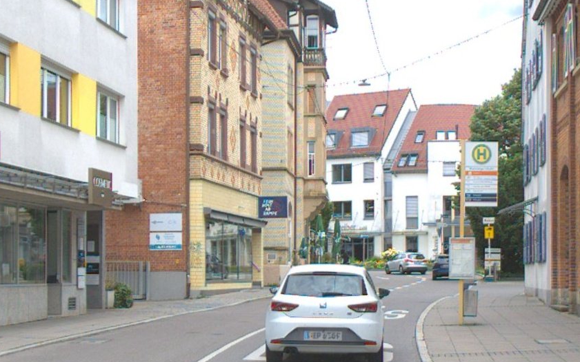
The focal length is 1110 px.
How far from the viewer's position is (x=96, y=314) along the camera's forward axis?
27.5 meters

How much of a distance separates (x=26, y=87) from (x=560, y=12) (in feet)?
48.4

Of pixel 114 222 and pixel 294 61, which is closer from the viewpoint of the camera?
pixel 114 222

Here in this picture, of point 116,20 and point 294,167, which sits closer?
point 116,20

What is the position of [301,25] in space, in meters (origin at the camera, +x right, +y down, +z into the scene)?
(0.60, -7.97, 60.63)

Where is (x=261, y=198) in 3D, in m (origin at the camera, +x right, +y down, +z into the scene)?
(-1.25, 0.73, 48.28)

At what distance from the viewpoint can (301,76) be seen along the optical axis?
60.4 m

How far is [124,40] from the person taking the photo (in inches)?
1253

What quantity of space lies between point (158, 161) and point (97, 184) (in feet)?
46.1

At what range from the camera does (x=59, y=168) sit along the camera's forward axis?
2667 centimetres

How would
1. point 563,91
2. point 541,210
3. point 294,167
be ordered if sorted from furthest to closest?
point 294,167
point 541,210
point 563,91

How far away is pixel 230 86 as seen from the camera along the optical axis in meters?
44.2

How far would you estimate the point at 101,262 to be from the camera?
3243cm

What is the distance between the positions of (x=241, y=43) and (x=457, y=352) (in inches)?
1163

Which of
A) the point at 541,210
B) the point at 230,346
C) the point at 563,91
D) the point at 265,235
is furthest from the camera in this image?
the point at 265,235

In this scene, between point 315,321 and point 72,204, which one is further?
point 72,204

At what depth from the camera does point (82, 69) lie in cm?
2845

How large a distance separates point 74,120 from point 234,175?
16.6 m

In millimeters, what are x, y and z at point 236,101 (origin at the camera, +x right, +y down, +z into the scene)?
(-2147, -3062, 45357)

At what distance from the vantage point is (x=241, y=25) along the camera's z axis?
4601 cm

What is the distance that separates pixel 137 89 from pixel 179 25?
25.4ft

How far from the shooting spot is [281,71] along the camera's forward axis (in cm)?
5596

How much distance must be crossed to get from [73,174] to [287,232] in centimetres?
2848
